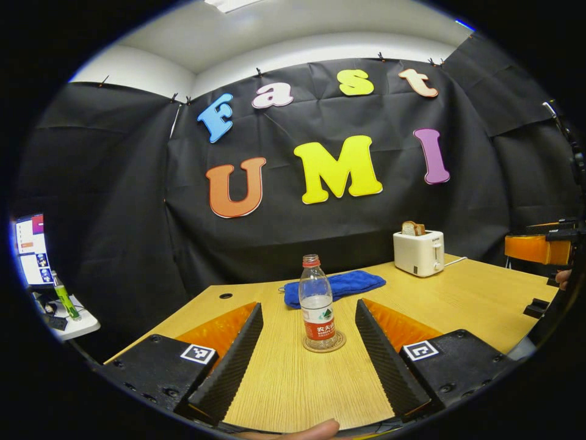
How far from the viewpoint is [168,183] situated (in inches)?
33.05

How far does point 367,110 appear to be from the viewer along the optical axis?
75.6cm

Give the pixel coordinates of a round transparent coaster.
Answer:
(324, 346)

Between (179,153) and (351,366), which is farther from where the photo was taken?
(179,153)

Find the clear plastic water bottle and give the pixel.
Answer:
(317, 303)

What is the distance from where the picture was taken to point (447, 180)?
66.0cm

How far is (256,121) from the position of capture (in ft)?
2.774

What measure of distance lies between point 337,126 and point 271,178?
397mm

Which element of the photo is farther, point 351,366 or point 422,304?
point 422,304

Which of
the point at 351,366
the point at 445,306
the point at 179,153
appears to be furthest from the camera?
the point at 179,153

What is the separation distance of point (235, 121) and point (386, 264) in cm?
105.9

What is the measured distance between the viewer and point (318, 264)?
0.314 metres

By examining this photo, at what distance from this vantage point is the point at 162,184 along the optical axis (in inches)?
31.74

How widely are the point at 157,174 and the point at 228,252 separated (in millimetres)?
581

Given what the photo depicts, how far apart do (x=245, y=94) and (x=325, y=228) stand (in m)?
0.962

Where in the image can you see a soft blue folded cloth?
[342, 284]

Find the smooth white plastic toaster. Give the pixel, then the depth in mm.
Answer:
(419, 252), 510 mm

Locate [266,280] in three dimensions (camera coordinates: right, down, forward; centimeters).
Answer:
(-11.7, 28.9, 79.0)

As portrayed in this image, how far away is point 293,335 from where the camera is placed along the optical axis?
14.13 inches

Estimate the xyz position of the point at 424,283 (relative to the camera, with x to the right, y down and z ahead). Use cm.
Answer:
(39.3, 21.7, 46.3)

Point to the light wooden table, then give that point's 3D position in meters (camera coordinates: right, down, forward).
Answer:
(458, 293), at (0.431, 0.219, 0.339)

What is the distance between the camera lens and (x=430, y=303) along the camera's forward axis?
13.71 inches
